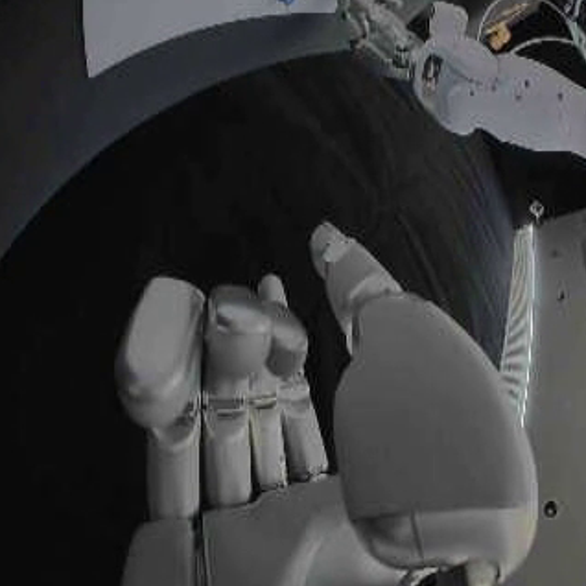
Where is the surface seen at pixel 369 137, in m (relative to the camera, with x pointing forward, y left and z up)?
(0.943, -0.300, 0.529)

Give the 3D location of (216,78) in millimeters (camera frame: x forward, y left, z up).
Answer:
(331, 123, 264)

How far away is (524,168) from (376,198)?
239.2cm

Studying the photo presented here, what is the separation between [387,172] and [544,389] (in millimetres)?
1480

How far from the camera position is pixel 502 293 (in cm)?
151.7

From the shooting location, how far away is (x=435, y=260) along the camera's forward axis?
1.060 meters

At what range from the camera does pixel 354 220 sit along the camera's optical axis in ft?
2.730

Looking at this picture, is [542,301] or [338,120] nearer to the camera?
[338,120]

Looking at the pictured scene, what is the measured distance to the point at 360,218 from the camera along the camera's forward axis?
849 millimetres

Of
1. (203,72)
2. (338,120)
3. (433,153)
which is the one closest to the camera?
(203,72)

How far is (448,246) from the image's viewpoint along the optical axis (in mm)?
1140

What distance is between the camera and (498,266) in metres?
1.534

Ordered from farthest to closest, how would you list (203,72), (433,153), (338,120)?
(433,153)
(338,120)
(203,72)

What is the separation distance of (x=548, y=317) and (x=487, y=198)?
0.933 meters

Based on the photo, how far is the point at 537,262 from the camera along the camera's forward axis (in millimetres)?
1626

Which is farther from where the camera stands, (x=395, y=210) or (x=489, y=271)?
(x=489, y=271)

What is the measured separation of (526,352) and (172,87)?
2.105m

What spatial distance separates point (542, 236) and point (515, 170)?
0.643 metres

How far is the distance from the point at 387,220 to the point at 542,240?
7.580 ft

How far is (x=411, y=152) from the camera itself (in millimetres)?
1095

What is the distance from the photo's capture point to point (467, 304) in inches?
46.00

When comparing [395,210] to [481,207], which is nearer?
[395,210]

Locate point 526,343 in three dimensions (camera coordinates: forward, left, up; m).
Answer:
(1.276, -1.682, -0.242)
